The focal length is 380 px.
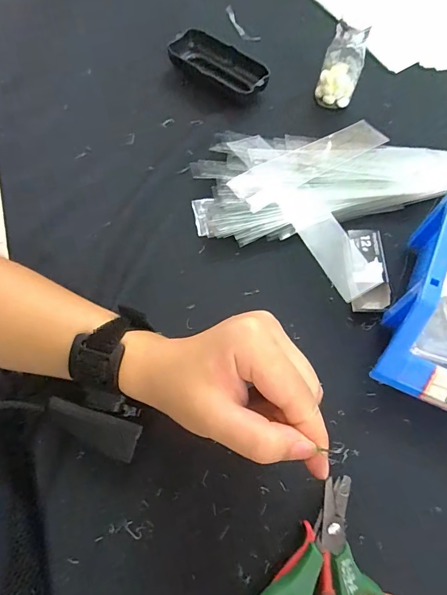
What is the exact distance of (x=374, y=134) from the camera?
0.424 meters

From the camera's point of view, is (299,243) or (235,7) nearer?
(299,243)

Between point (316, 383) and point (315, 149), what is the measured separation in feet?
0.909

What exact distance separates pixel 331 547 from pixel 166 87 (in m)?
0.448

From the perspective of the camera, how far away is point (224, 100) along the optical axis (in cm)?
43.8

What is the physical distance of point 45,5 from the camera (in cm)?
48.3

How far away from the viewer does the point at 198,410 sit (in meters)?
0.206

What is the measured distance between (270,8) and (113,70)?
0.661ft

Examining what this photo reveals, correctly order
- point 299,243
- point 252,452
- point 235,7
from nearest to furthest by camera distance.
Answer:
1. point 252,452
2. point 299,243
3. point 235,7

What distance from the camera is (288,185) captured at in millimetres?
370

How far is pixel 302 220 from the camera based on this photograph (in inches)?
14.24

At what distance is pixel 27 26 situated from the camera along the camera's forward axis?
1.540 feet

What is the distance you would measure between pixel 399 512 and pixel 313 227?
0.808ft

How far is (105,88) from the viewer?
1.475ft

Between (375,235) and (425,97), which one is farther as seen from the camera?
(425,97)

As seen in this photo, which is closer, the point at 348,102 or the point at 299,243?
the point at 299,243

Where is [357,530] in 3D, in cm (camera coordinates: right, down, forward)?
(9.8, 17.1, 26.5)

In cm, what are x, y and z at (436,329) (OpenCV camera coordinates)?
(17.3, 2.8, 31.0)

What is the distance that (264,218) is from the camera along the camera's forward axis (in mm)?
354

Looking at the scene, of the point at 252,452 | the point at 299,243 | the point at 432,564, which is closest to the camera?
the point at 252,452

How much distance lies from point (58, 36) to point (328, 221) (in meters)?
0.379

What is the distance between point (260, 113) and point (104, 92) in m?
0.173

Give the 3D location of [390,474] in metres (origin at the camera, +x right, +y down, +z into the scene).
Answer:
(0.129, 0.137, 0.283)
